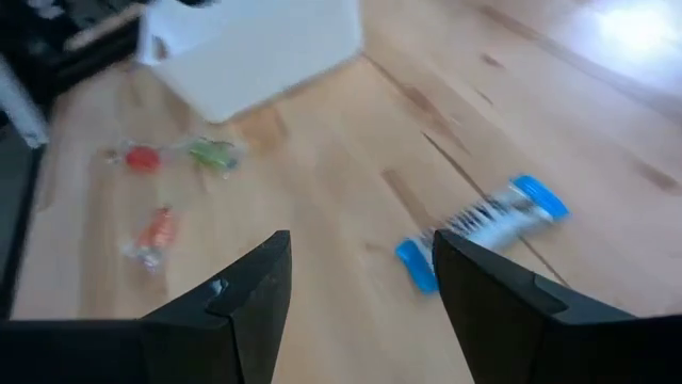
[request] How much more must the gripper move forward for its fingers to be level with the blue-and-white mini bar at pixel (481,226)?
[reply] 8.2 centimeters
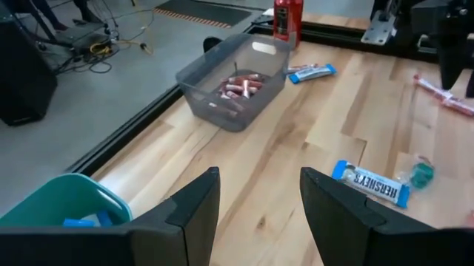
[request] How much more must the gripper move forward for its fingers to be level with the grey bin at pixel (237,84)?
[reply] 40.0 centimeters
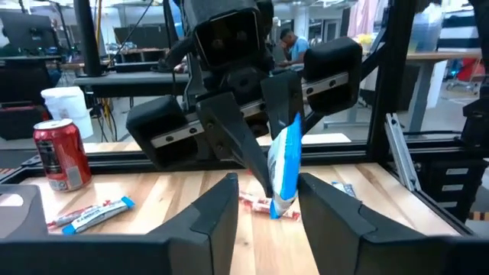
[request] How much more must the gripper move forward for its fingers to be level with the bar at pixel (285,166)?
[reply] 1.8 centimeters
